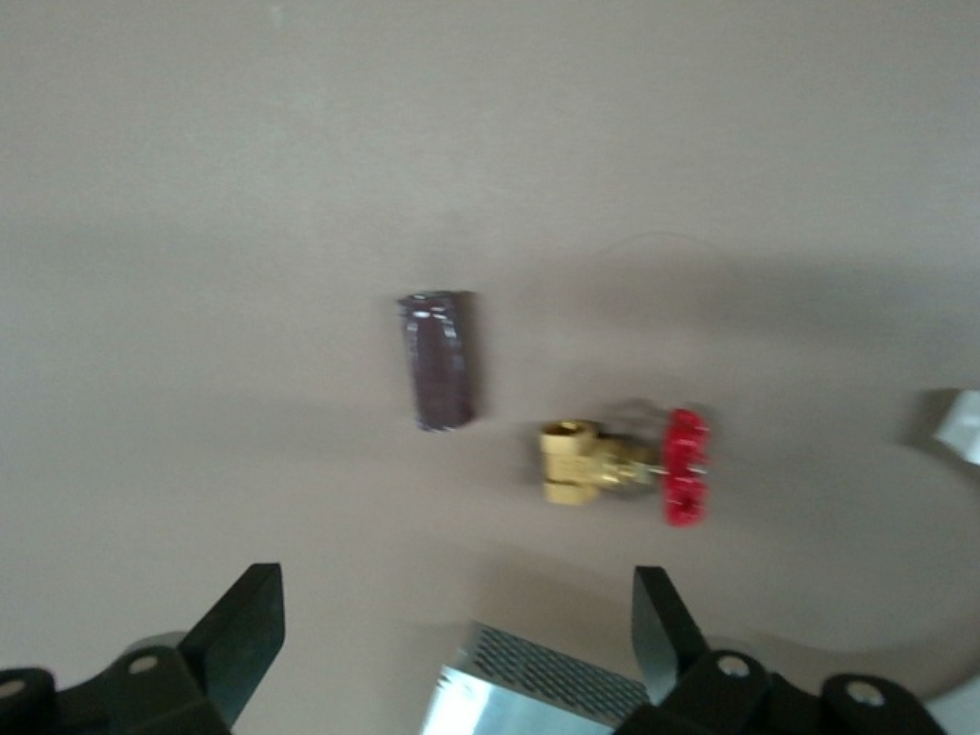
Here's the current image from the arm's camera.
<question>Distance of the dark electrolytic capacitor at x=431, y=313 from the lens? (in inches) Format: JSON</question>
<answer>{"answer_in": 10.4}</answer>
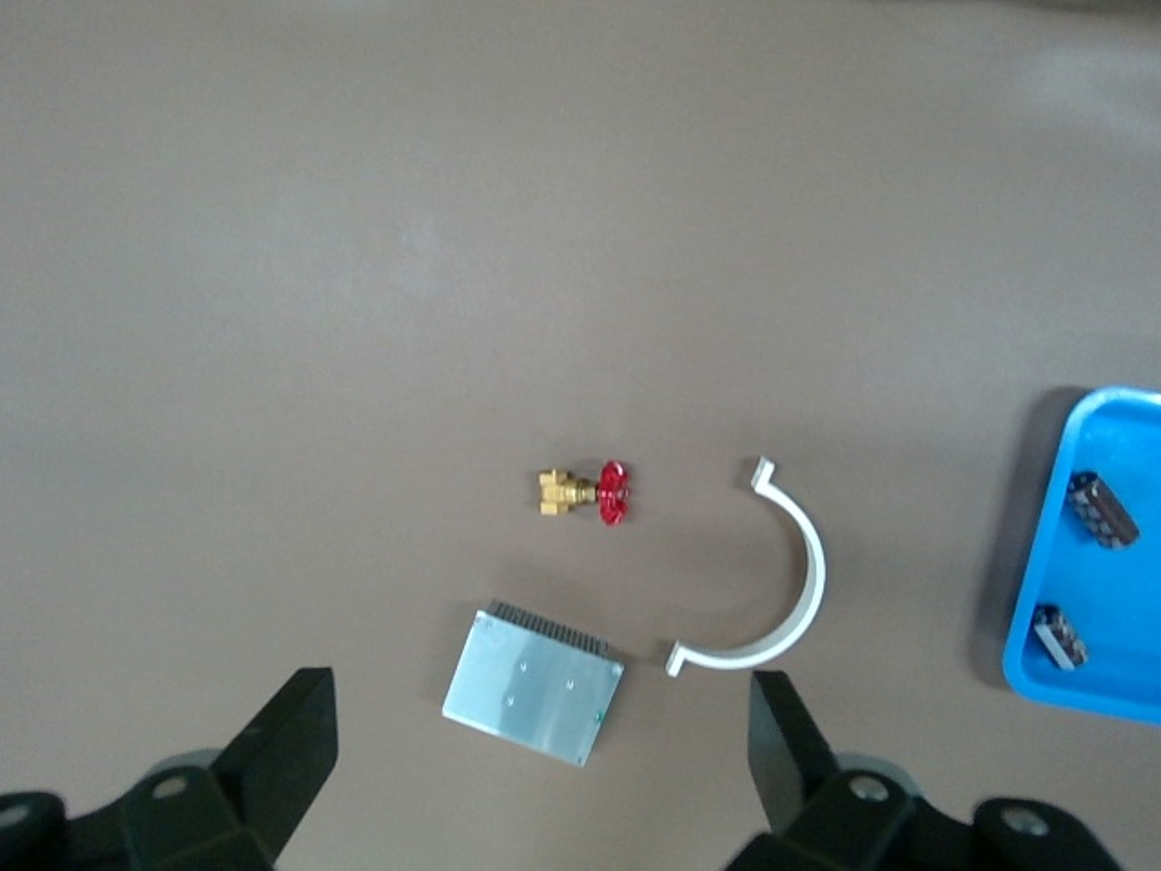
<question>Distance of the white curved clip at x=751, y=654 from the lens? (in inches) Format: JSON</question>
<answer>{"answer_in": 23.3}</answer>
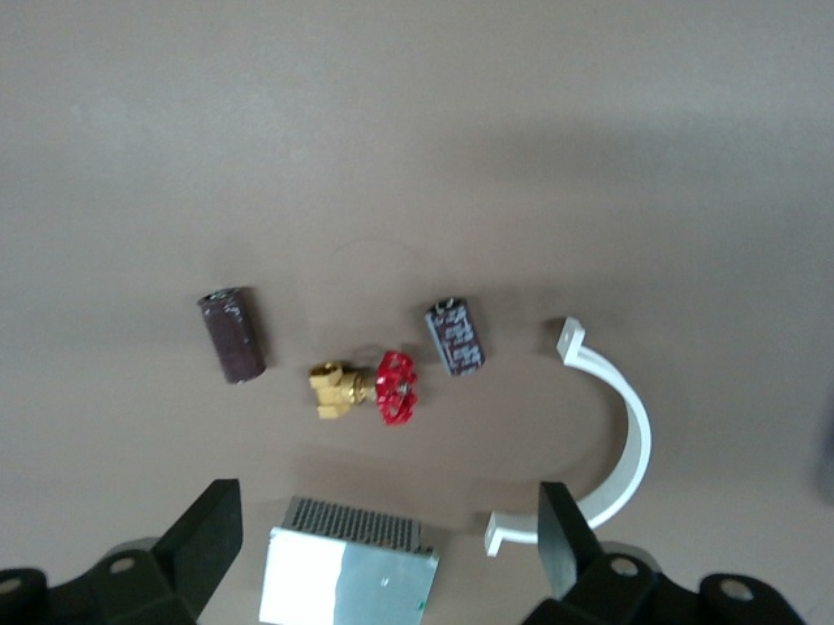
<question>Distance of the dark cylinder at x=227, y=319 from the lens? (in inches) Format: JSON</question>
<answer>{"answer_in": 13.3}</answer>
